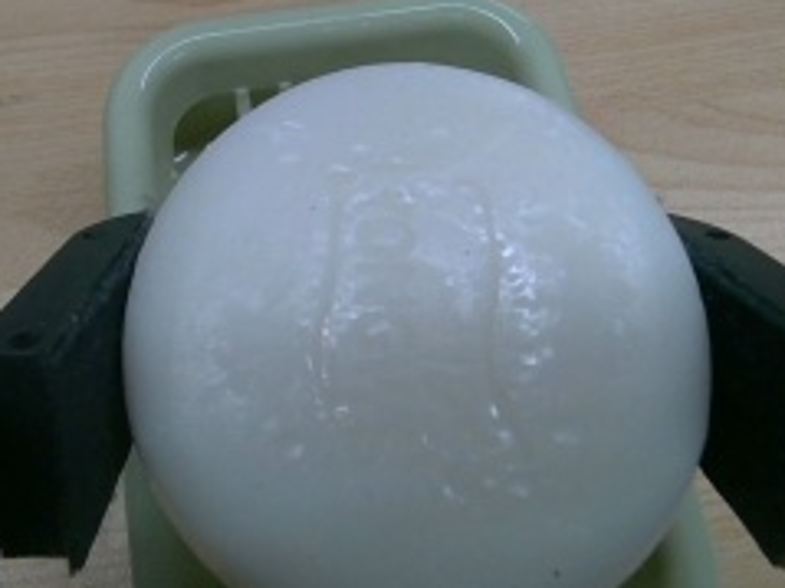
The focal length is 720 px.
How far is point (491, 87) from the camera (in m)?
0.084
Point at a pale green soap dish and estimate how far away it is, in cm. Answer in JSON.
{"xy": [218, 64], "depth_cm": 13.5}
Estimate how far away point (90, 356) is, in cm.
7.3
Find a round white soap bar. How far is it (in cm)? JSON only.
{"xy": [418, 356], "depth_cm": 6.7}
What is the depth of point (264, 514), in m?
0.065
